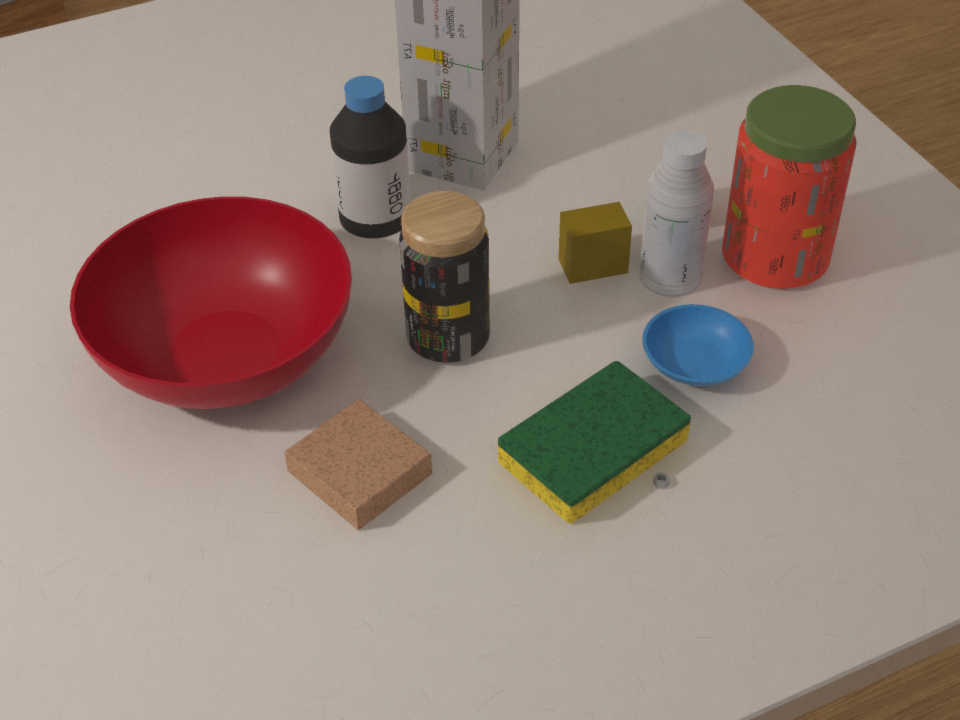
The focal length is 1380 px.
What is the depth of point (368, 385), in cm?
99.3
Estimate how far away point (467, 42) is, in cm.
105.0
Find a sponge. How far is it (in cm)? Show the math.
Location: (593, 440)
Edge pixels: (562, 395), (626, 484)
Size in the image = √((626 − 562)² + (484 − 395)²) = 110 px
Physical size ≈ 7.8 cm
Distance from the camera = focal length × physical size ÷ size in the image = 1380 × 7.8 ÷ 110 = 97.9 cm
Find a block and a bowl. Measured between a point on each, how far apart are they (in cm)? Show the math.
Block: at (594, 242), depth ≈ 104.2 cm
Bowl: at (697, 344), depth ≈ 101.2 cm
Difference across the image ≈ 10.6 cm
Depth difference = 104.2 − 101.2 = 3.0 cm
Total distance = √(difference across the image² + depth difference²) = √(10.6² + 3.0²) = 11.0 cm
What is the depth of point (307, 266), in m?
1.04
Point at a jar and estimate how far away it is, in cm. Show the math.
Location: (788, 186)
Edge pixels: (775, 288), (805, 86)
Size in the image = √((805 − 775)² + (288 − 86)²) = 204 px
Physical size ≈ 15.1 cm
Distance from the camera = focal length × physical size ÷ size in the image = 1380 × 15.1 ÷ 204 = 102.1 cm
